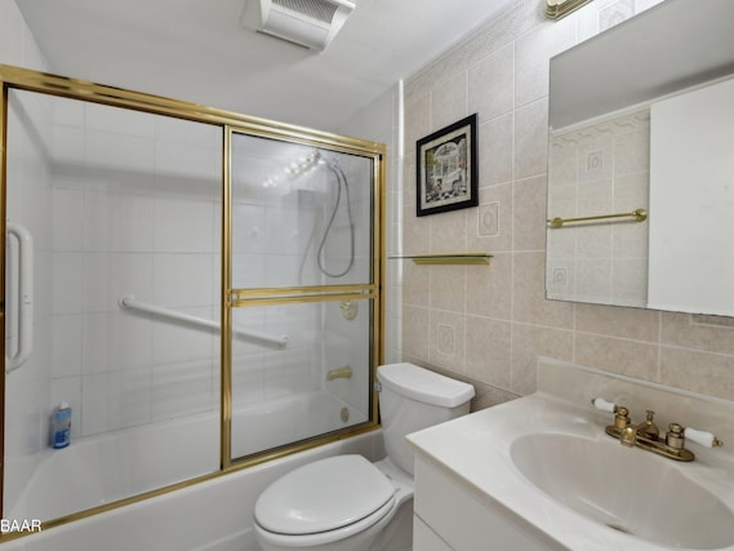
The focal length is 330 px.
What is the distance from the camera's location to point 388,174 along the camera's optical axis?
5.96 ft

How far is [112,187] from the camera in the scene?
176 cm

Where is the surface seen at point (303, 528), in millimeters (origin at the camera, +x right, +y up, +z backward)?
(-196, -770, -998)

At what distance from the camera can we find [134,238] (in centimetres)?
183

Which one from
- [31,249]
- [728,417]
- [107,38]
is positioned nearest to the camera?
[728,417]

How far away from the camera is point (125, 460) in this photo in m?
1.72

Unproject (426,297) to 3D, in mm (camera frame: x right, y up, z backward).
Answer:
(278, -105, -1602)

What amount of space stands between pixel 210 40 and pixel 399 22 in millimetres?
789

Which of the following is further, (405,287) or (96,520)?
(405,287)

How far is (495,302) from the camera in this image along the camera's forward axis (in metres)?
1.28

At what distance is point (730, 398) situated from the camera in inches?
30.9

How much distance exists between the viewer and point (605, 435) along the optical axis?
896 millimetres

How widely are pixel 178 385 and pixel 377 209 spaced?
5.20 feet

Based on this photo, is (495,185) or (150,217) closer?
(495,185)

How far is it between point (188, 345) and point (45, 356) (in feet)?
2.13

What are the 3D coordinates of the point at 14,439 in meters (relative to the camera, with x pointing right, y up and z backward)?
(-1.27, -0.59, -1.12)

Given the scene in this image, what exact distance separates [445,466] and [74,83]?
162 cm

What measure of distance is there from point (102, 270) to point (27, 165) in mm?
677

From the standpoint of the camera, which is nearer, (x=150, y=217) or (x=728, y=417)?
(x=728, y=417)

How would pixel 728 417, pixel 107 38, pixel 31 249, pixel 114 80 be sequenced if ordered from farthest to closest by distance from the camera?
pixel 114 80 → pixel 107 38 → pixel 31 249 → pixel 728 417

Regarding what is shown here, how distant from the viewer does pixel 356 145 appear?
173cm

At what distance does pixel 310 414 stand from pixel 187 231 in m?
1.30

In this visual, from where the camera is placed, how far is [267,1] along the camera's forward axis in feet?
3.71
